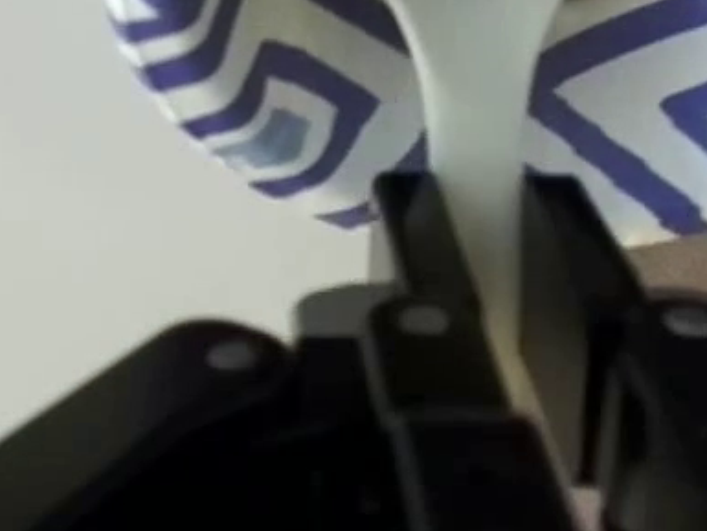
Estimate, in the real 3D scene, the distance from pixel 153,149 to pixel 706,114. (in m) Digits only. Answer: 0.094
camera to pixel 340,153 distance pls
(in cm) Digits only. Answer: 20.9
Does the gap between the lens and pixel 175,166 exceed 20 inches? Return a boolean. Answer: false
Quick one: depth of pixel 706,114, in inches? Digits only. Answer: 8.8
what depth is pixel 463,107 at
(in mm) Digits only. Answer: 170
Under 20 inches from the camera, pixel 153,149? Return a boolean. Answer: true
